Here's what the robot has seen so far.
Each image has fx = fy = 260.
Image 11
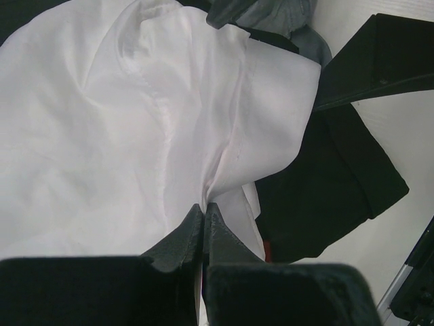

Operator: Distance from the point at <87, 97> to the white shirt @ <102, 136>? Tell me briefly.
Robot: Looks like 1.3 inches.
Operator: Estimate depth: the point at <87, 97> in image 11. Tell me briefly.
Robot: 8.2 inches from the camera.
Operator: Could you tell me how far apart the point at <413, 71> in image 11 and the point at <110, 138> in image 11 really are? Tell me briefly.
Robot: approx 8.4 inches
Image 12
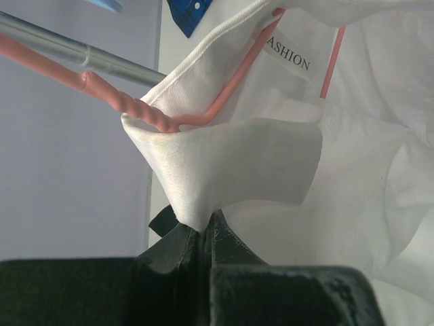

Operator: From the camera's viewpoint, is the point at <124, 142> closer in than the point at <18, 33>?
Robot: No.
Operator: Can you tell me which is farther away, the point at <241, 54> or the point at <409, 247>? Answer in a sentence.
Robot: The point at <409, 247> is deeper.
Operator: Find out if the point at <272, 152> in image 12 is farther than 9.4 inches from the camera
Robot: No.
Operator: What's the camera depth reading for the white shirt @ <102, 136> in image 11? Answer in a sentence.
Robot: I'd say 8.7 inches.
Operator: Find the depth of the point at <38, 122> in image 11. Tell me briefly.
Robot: Roughly 8.0 inches.
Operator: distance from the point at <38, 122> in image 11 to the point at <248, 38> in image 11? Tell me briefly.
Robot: Looks like 6.7 inches.
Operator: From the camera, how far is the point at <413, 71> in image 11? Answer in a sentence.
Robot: The depth is 5.4 inches.
